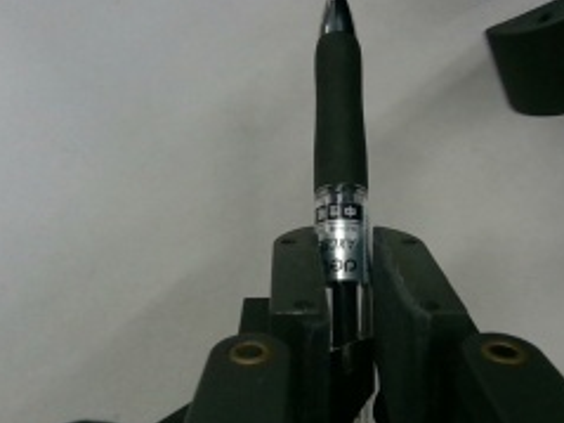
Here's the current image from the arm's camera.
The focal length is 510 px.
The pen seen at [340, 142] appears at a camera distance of 0.097 meters.
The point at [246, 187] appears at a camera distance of 0.158 meters.
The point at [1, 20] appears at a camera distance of 0.194 meters.
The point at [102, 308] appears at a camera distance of 0.139 meters.
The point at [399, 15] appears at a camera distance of 0.196 meters.
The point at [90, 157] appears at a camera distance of 0.164 meters.
